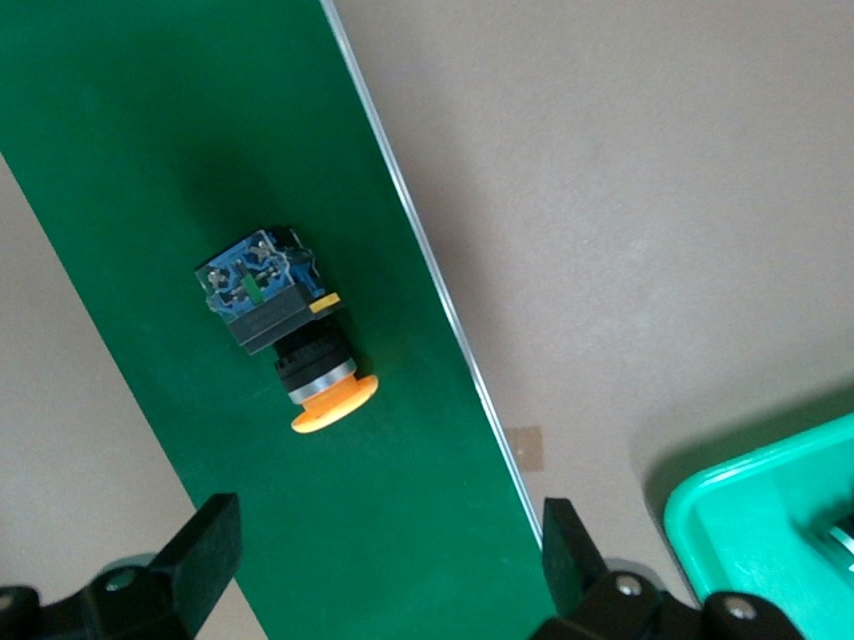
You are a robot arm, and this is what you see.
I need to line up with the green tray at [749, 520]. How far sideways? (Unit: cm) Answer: Right by 19.8 cm.
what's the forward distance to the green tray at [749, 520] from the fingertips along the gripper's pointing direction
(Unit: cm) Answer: 12.5 cm.
